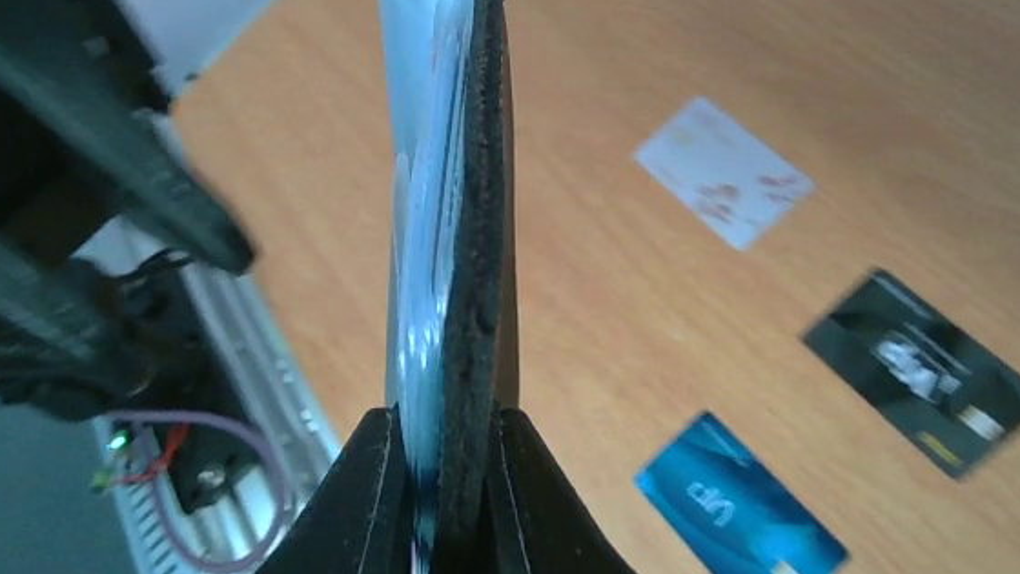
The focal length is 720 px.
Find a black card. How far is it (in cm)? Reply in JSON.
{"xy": [937, 383], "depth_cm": 32.3}
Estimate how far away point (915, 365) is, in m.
0.330
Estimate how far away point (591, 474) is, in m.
0.378
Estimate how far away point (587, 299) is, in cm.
41.4
